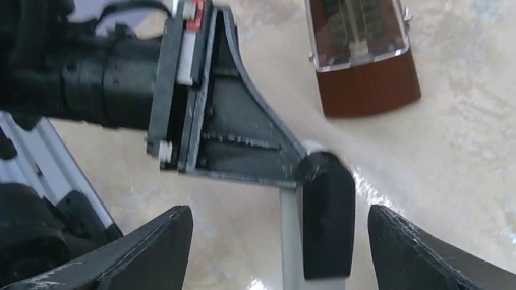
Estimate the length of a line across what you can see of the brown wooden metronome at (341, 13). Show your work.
Physical span ≈ 6.8 cm
Edges: (308, 20), (399, 2)
Apparent span = √((399 - 308)² + (20 - 2)²) = 93 px
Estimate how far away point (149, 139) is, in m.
0.209
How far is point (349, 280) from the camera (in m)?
0.334
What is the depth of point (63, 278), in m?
0.081
